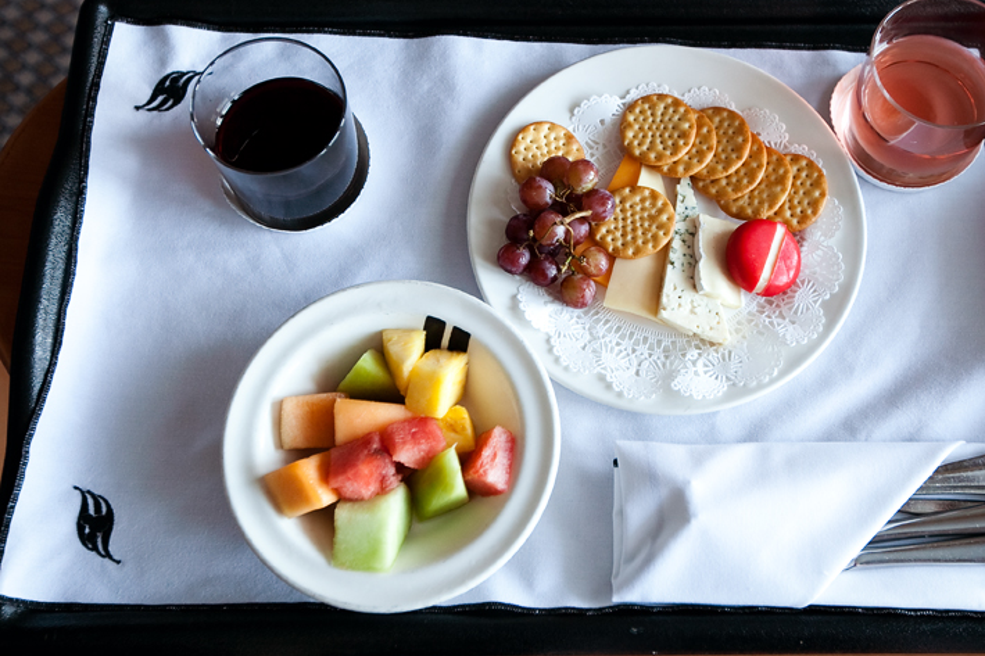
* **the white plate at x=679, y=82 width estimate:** 22.8 centimeters
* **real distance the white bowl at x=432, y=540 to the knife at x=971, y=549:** 30.2 centimeters
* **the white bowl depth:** 57.2 centimeters
